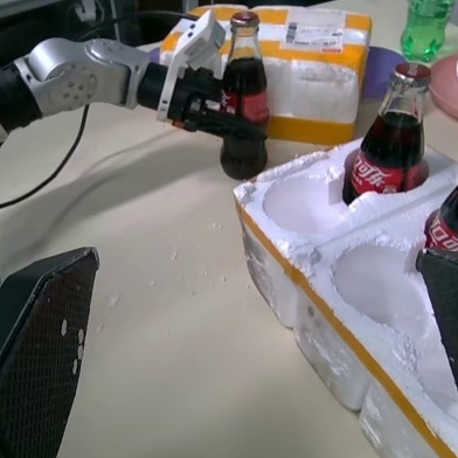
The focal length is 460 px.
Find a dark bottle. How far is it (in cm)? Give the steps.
Location: (388, 159)
Edges: (378, 192), (411, 63)
Apparent span = sqrt((411 - 378)^2 + (192 - 63)^2) = 133 px
Physical span ≈ 9.6 cm
Distance from the camera = focal length * physical span / apparent span = 460 * 9.6 / 133 = 33.2 cm
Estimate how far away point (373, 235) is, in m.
0.330
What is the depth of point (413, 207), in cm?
34.5
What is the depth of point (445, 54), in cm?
70.5
